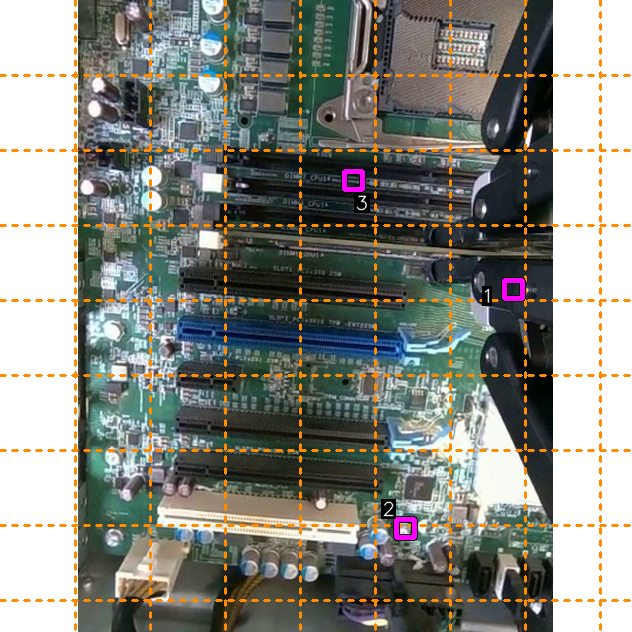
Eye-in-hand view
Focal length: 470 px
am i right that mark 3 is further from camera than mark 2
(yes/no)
no
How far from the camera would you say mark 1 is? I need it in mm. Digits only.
93
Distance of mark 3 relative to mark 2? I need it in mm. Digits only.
155
